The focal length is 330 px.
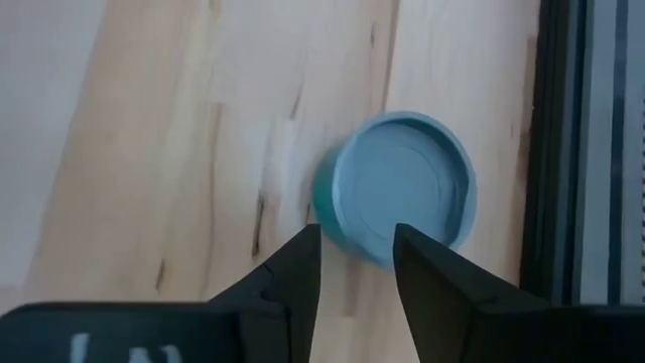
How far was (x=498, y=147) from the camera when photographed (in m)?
0.185

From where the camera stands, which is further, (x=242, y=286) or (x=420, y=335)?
(x=420, y=335)

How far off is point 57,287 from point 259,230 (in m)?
0.078

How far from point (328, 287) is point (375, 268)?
0.083 feet

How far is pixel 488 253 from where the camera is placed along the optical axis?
17.8cm

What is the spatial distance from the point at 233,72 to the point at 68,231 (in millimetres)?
93

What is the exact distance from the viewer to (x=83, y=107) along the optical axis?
0.129 m

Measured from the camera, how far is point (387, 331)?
0.159 m

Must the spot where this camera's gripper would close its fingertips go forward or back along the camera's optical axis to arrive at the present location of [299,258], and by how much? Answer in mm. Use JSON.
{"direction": "back", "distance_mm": 33}

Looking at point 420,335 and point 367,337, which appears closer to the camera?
point 420,335

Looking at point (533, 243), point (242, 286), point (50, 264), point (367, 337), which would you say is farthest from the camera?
point (533, 243)

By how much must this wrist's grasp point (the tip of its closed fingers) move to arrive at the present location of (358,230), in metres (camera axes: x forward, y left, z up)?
(0.016, 0.000, 0.000)

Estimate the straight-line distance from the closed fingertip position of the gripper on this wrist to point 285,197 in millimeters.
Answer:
52

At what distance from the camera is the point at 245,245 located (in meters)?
0.143

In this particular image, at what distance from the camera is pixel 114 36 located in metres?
0.134

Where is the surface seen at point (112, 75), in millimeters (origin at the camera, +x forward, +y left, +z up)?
(133, 90, 44)

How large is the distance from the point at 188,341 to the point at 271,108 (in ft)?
0.418

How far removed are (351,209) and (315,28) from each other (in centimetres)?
9.4

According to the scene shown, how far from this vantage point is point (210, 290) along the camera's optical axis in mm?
138

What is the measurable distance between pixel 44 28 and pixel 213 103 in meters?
0.068

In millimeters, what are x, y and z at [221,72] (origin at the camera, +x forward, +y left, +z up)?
(146, 49, 50)

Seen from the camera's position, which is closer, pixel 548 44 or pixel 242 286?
pixel 242 286

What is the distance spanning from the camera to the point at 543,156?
0.606ft

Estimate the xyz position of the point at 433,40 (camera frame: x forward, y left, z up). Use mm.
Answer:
(179, -57, 78)

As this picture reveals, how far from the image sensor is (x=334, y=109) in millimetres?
159

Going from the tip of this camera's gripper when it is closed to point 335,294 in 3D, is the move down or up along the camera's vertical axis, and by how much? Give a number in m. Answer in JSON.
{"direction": "down", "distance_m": 0.034}

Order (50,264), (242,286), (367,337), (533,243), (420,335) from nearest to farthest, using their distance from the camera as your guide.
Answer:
(242,286)
(420,335)
(50,264)
(367,337)
(533,243)
